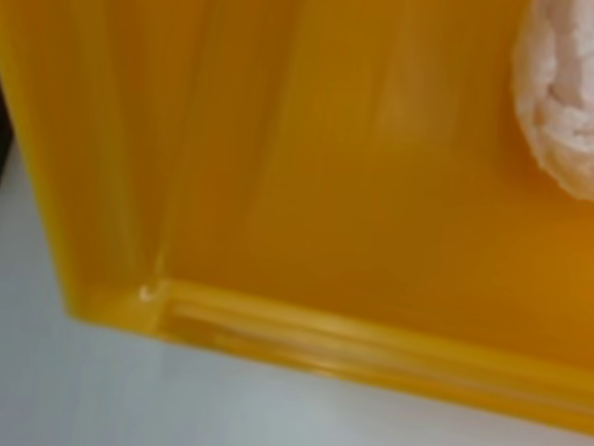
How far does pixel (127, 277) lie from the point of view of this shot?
0.139 metres
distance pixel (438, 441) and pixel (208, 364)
0.049 metres
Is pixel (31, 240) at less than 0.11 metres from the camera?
No
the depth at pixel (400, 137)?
0.200 metres
